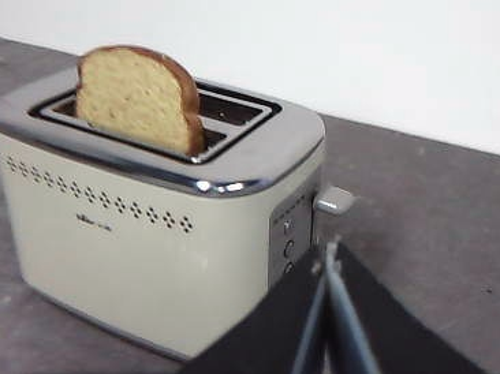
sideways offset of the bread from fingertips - left by 0.140 m
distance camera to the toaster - 0.422 m
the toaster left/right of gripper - left
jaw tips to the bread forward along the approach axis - 0.327 m
